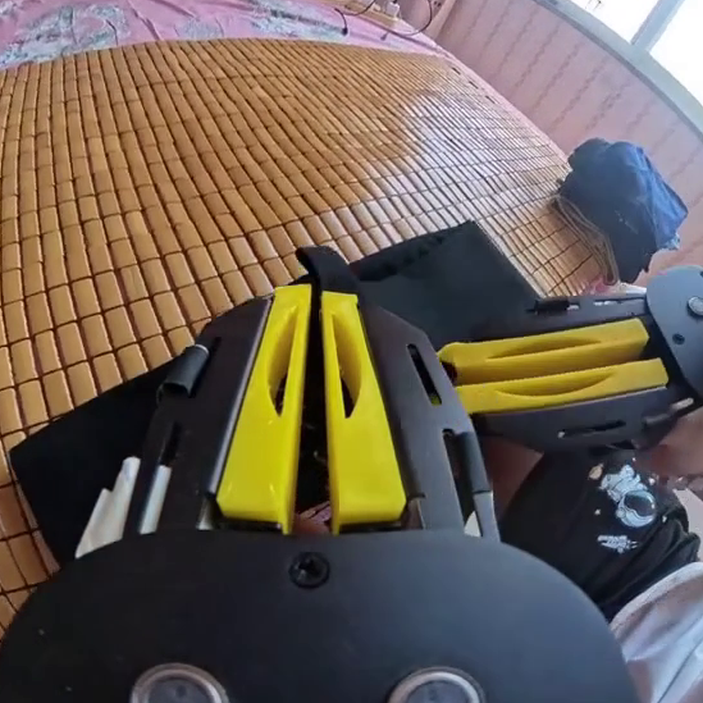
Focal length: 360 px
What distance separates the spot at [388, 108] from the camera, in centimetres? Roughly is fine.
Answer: 60 centimetres
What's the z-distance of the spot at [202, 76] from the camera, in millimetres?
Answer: 455 millimetres
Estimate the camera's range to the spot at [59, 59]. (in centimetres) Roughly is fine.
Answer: 36 centimetres
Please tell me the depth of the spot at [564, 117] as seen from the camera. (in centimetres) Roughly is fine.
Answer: 115 centimetres
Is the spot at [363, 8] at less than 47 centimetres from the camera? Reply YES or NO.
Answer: NO
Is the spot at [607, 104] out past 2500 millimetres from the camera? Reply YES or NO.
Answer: NO
